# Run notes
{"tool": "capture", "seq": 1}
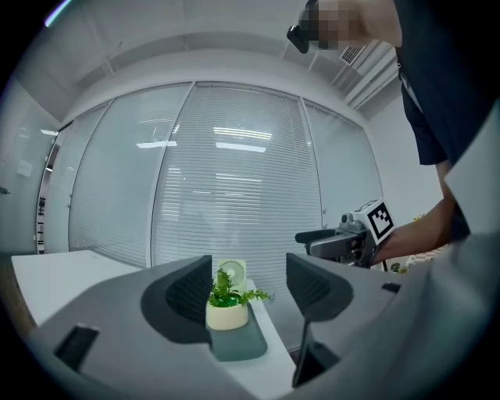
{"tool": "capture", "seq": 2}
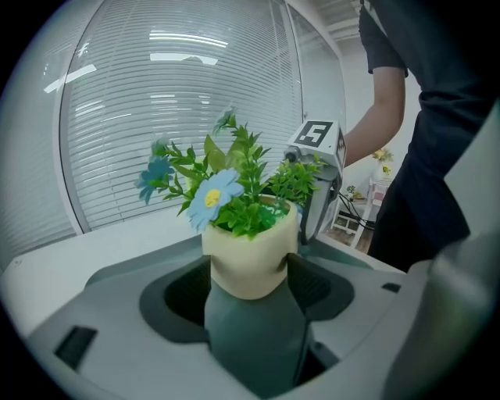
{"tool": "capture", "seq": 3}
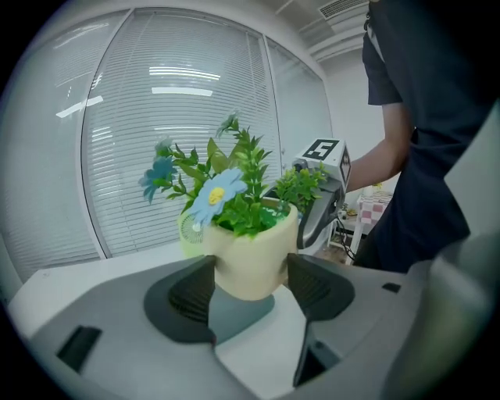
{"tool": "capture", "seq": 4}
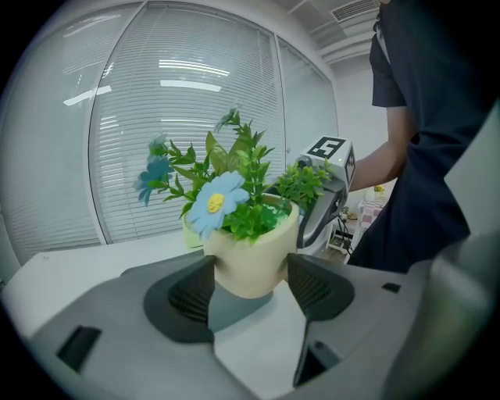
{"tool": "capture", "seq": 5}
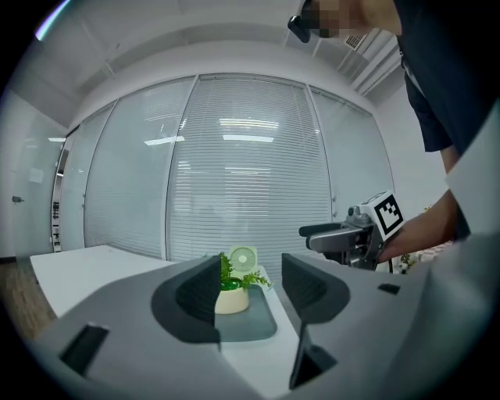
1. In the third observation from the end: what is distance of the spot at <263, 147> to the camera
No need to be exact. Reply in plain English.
Along the camera's viewing axis, the spot at <263, 147> is 63 cm out.
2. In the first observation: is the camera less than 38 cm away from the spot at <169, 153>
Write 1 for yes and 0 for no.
0
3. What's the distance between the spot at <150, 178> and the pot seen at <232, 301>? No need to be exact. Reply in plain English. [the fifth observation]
A string stretched from the spot at <150, 178> to the pot seen at <232, 301> would measure 80 cm.
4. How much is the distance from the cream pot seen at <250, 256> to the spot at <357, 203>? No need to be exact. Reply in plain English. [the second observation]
distance from the cream pot seen at <250, 256> to the spot at <357, 203> is roughly 142 cm
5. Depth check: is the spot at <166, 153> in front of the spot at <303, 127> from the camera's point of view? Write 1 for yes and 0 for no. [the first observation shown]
1
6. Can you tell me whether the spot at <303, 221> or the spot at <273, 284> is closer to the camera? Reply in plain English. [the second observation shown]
Checking the spot at <303, 221> against the spot at <273, 284>, the one with less depth is the spot at <273, 284>.
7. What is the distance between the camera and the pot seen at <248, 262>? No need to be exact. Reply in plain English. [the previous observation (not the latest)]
The distance between the camera and the pot seen at <248, 262> comes out to 8 cm.
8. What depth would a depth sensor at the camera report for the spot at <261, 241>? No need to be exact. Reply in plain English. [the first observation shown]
The distance from the camera to the spot at <261, 241> is 61 cm.
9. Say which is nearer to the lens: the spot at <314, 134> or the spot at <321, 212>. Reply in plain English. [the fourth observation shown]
Measured from the camera, the closer of the spot at <314, 134> and the spot at <321, 212> is the spot at <321, 212>.
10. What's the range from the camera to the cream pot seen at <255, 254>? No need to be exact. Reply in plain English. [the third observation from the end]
The cream pot seen at <255, 254> has a depth from the camera of 8 cm.
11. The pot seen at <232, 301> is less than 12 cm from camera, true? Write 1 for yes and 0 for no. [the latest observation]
0
